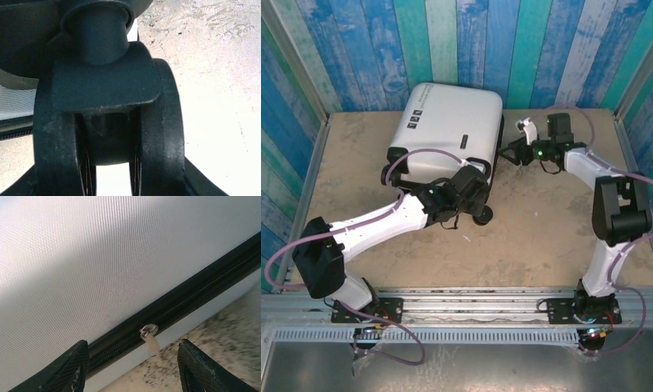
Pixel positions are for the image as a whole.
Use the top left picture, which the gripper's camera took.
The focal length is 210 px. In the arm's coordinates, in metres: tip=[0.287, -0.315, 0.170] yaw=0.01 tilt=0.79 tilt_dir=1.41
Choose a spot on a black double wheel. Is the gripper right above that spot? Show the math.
Black double wheel: pixel (109, 127)
Where the gripper would land: (111, 151)
Gap right in the picture ≈ -0.005 m
Gap up in the picture ≈ 0.009 m
Picture right, in the arm's axes = (cos(yaw), sin(yaw)) = (cos(0.01), sin(0.01)) = (1.000, 0.010)
Picture up, in the arm's axes = (-sin(yaw), cos(yaw)) = (-0.010, 1.000)
Move = gap right × picture right + gap up × picture up = -0.005 × (1.000, 0.010) + 0.009 × (-0.010, 1.000) = (-0.005, 0.009) m
Goal = tip + move = (0.287, -0.315) + (-0.005, 0.009) = (0.282, -0.306) m
Distance to move = √((-0.005)² + 0.009²) = 0.010 m
Lined up (within 0.02 m)? 0.010 < 0.02, so yes
